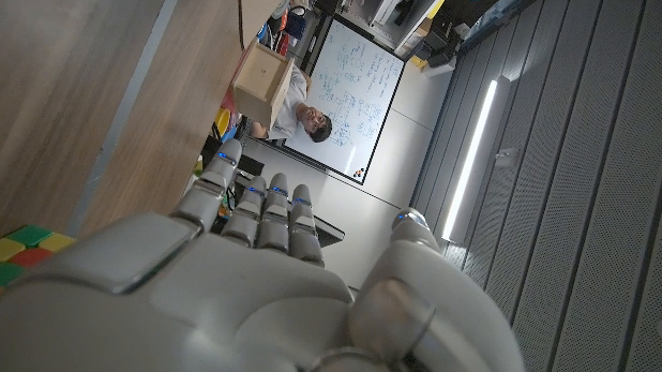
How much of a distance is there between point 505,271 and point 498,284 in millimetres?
81

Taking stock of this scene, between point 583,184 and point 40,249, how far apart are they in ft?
6.03

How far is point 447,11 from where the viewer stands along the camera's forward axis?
7.420ft

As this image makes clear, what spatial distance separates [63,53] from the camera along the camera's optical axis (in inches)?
6.58

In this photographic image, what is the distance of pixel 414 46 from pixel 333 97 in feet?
3.11

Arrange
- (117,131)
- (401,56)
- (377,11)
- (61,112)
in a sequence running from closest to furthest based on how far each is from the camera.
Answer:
1. (61,112)
2. (117,131)
3. (377,11)
4. (401,56)

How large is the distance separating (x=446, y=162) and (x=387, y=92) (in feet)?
2.73

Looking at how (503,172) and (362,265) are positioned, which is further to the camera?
(362,265)

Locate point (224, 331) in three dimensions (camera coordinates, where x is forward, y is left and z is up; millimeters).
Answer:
(50, 23, -29)

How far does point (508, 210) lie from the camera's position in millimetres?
1566

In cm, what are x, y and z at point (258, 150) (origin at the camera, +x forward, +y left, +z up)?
(211.3, 65.2, 29.2)

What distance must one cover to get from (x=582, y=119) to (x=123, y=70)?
6.445ft

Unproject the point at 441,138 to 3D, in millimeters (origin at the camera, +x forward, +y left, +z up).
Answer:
(2508, -1138, 446)

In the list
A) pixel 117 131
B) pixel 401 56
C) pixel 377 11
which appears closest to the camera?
pixel 117 131

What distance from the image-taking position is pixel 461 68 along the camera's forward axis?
106.86 inches

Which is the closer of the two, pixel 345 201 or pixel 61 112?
pixel 61 112

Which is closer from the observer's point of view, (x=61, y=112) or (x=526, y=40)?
(x=61, y=112)

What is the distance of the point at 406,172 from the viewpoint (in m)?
2.55

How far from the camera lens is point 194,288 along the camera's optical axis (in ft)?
0.18

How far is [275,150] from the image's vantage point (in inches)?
84.47

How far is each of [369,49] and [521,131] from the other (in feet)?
4.53

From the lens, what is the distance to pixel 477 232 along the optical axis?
172.2 cm

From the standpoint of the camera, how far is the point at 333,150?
6.982ft
